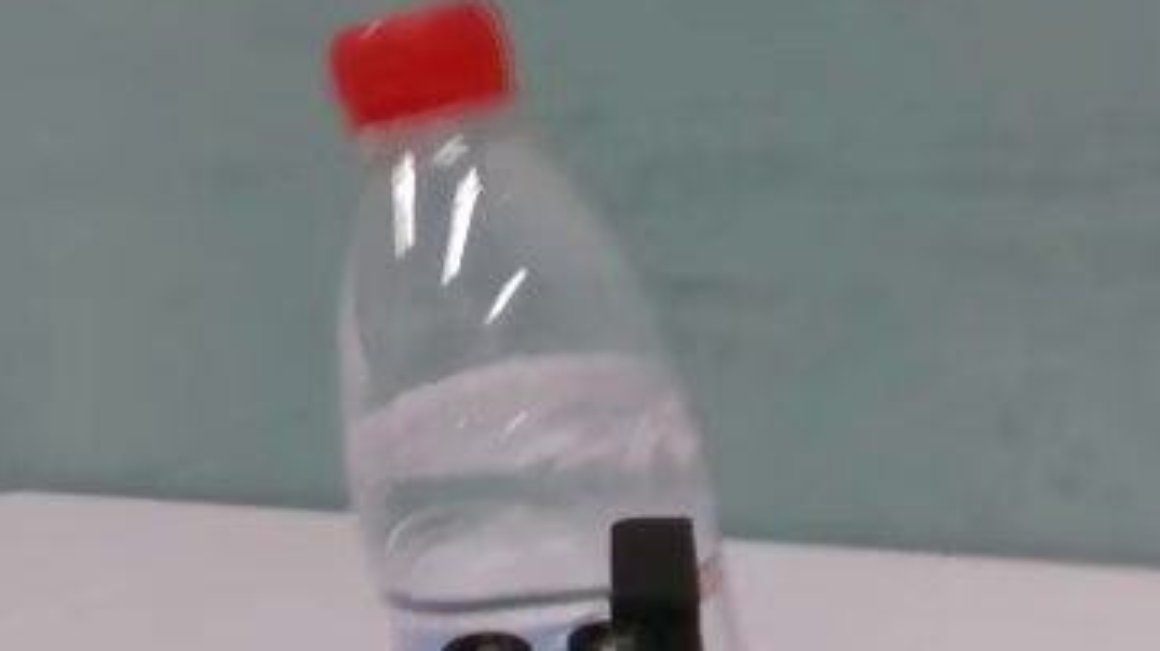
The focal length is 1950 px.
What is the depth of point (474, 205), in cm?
33.6
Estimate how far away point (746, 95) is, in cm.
64.9
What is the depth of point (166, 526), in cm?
89.8
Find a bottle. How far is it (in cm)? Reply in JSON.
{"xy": [513, 399], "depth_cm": 32.9}
